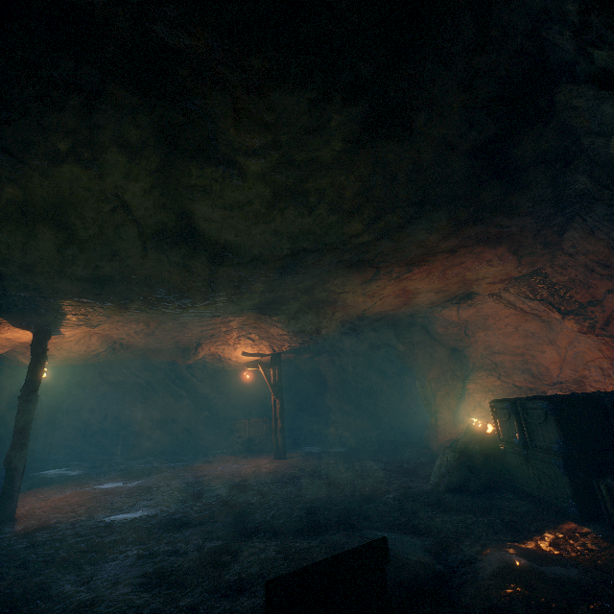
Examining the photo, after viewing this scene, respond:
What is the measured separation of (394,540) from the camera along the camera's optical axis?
4723 mm

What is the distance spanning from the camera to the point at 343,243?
227 inches

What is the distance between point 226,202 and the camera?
4.59 m

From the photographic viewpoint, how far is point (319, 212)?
16.0ft

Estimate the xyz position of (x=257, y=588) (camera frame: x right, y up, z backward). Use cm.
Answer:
(-55, -314, -343)

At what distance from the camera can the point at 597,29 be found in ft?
7.84

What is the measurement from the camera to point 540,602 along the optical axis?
9.21 ft

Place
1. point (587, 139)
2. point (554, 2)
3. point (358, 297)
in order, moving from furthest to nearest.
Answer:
point (358, 297)
point (587, 139)
point (554, 2)

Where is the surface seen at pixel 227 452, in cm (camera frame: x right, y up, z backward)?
(-463, -851, -1797)

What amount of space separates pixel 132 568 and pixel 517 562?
498cm

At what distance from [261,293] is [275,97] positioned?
5.25 meters

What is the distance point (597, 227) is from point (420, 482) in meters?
6.89

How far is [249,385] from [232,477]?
1068 centimetres

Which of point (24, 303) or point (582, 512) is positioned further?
point (24, 303)

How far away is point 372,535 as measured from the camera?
4.97 metres

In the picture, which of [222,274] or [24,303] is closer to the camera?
[222,274]

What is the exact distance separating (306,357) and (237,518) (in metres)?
11.1

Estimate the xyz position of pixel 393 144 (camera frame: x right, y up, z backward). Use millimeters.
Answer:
(1066, 1997, -3770)

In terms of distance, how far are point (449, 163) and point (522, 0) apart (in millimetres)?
1695

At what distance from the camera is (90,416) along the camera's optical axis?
24.5 metres

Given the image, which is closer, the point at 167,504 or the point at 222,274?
the point at 222,274

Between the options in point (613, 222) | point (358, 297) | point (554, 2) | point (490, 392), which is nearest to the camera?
point (554, 2)

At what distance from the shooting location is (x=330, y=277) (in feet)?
25.0
